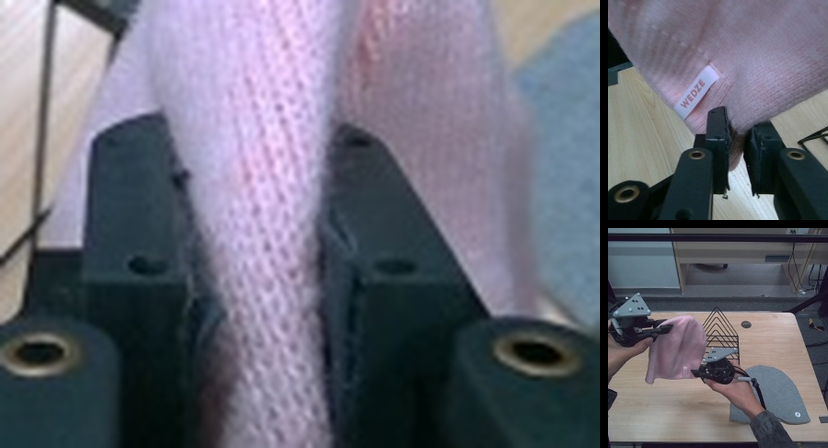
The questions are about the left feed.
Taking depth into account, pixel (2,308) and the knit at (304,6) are 407 mm apart.
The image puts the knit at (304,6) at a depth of 102 mm.
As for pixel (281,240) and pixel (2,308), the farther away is pixel (2,308).
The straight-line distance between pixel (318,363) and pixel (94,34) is 519 mm.
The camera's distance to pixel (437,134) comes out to 130 mm.
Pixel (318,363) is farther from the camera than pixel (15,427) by 26 mm.
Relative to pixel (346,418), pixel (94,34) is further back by 491 mm.
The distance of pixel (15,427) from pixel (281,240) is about 35 mm.
